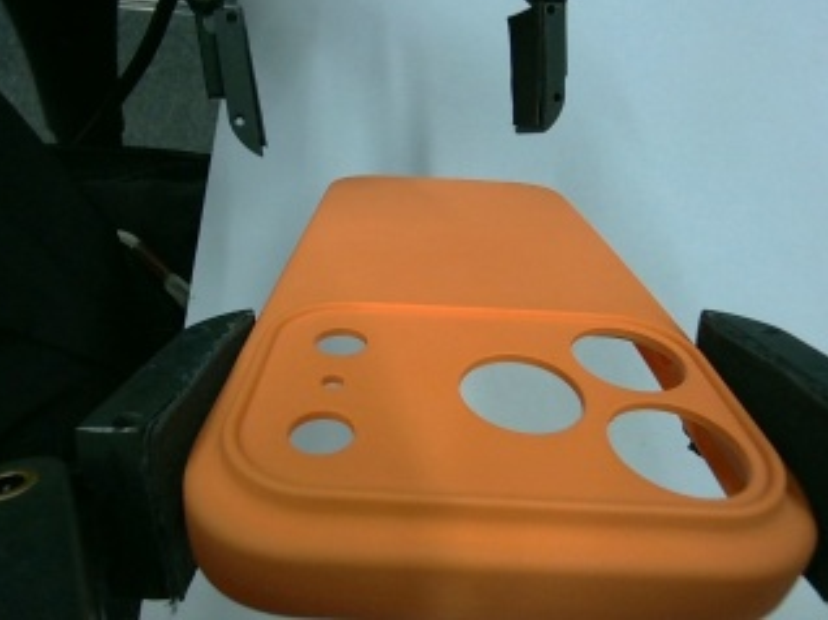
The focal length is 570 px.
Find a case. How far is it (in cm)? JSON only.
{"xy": [462, 295], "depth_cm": 9.1}
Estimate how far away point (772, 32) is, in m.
0.423
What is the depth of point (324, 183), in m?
0.284
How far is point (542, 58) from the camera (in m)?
0.185
